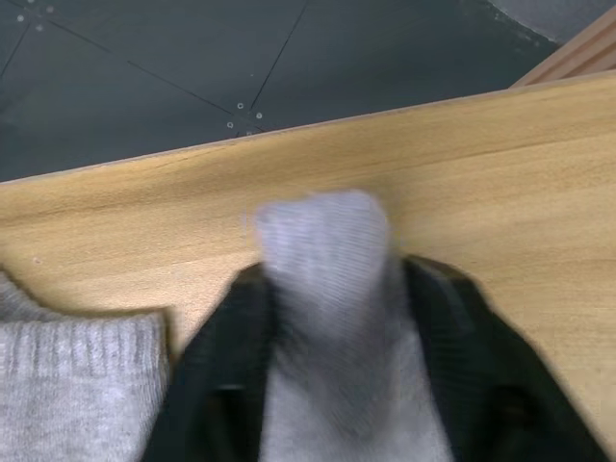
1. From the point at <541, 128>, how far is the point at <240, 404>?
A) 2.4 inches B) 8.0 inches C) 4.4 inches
C)
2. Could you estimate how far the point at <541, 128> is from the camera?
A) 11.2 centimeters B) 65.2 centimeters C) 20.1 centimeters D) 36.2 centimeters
A)
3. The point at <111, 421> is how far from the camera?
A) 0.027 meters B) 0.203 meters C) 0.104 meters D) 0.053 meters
C)
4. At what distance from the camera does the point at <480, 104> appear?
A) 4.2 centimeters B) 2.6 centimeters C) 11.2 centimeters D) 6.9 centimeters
C)
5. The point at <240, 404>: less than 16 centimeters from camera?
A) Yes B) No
A)
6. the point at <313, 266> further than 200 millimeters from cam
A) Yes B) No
B)
